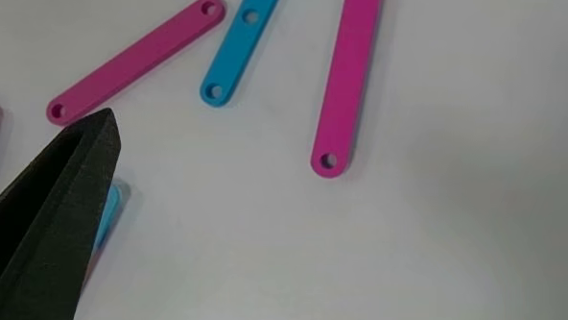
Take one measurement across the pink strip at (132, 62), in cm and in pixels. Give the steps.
Real span ≈ 13.2 cm
Edge pixels: (50, 119), (221, 2)
Span in pixels = √((221 - 50)² + (119 - 2)²) = 207 px
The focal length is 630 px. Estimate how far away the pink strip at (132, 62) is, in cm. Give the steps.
Distance = focal length · real span / span in pixels = 630 · 13.2 / 207 = 40.2 cm
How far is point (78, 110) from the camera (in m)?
0.386
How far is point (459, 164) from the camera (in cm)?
34.9
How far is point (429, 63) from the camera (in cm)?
36.4
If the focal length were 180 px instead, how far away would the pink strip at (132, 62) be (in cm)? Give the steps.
Distance = focal length · real span / span in pixels = 180 · 13.2 / 207 = 11.5 cm
